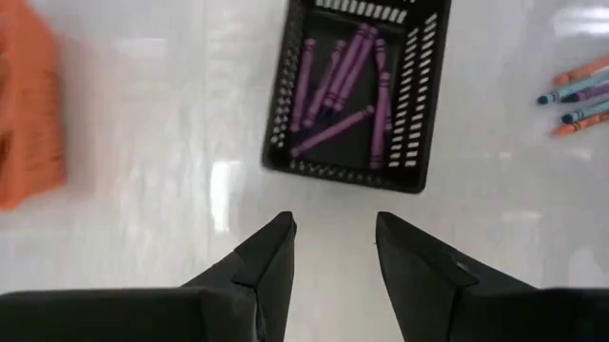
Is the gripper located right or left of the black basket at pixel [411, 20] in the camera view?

left

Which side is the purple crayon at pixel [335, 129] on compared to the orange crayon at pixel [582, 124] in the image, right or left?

left

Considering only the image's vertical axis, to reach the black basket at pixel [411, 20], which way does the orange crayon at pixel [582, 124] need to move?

up

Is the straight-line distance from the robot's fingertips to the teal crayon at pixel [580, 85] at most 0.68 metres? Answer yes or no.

Yes.

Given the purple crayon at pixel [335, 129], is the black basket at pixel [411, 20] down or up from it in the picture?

up

